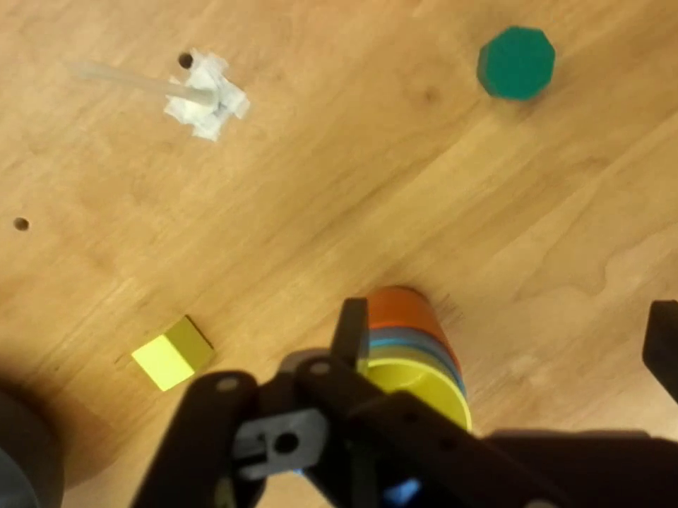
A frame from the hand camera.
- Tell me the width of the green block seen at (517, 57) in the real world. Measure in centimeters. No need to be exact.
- Probably around 4 cm.
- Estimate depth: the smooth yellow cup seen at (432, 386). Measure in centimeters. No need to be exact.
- 26 cm from the camera.
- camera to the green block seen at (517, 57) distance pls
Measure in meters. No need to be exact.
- 0.28 m.
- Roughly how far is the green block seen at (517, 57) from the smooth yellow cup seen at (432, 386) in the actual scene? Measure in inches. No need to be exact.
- About 7 in, straight-line.
